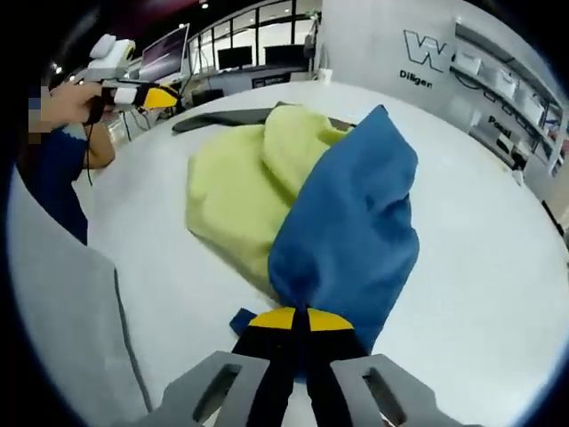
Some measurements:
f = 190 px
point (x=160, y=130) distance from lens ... 40 cm
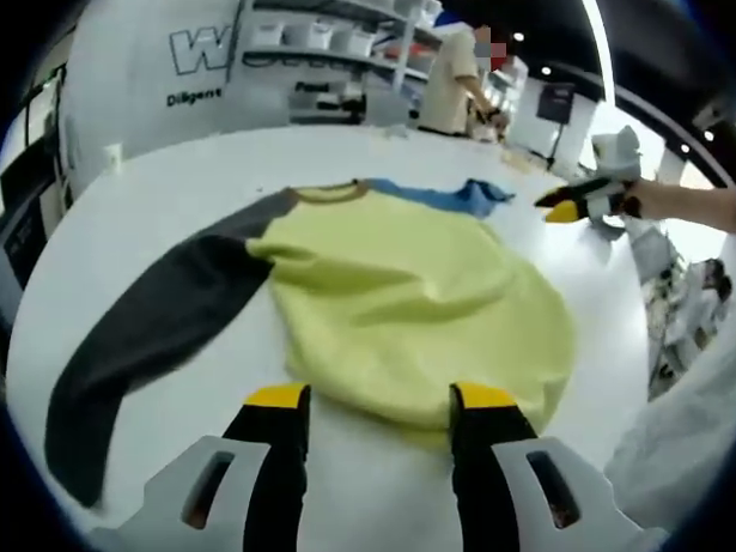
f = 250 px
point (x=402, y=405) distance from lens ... 13 cm
